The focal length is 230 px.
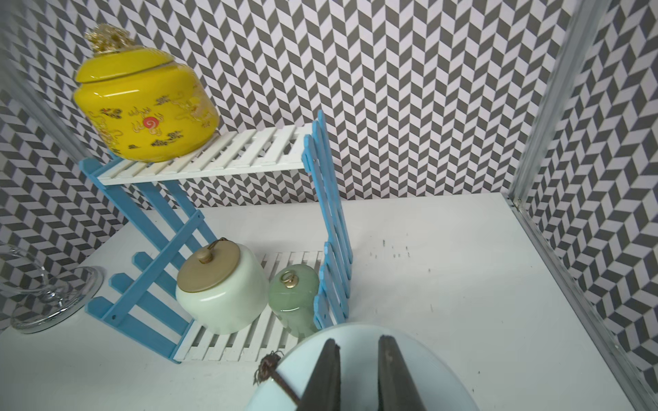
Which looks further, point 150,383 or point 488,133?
point 488,133

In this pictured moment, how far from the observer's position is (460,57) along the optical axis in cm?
44.0

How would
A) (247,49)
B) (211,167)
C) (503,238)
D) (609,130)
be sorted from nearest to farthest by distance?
(211,167) → (609,130) → (247,49) → (503,238)

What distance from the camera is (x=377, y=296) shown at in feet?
1.429

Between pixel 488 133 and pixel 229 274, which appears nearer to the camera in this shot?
pixel 229 274

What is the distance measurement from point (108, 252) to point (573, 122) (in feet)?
3.722

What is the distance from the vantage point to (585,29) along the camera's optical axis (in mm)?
376

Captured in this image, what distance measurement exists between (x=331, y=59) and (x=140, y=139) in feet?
1.175

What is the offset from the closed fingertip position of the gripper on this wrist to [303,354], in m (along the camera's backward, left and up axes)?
(-0.028, 0.025, -0.019)

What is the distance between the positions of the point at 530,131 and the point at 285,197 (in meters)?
0.623

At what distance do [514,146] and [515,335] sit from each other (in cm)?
38.6

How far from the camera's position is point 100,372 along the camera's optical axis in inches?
15.52

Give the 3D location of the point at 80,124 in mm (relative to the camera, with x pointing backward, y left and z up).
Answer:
(-618, 702, 223)

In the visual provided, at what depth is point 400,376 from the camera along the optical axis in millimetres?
68

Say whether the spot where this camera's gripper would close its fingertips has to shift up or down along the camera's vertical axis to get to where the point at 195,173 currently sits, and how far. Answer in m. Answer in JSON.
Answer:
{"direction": "up", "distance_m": 0.096}

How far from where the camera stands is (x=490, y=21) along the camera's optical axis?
1.317ft

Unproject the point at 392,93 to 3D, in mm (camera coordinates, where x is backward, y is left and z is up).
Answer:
(-490, -111, 239)

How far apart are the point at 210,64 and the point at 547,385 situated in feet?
2.596

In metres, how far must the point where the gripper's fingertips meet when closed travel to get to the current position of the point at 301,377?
0.040

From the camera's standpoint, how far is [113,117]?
0.826 ft

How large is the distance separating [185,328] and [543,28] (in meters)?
0.811

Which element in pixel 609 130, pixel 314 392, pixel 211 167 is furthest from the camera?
pixel 609 130

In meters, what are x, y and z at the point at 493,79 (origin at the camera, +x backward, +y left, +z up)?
(-0.455, -0.301, 0.248)

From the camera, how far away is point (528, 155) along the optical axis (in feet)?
1.708

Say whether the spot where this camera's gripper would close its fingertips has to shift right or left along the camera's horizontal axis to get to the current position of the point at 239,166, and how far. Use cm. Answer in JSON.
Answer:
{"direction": "left", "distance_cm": 12.5}

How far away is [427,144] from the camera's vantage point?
55.2 cm

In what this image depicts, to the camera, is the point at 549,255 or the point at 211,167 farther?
the point at 549,255
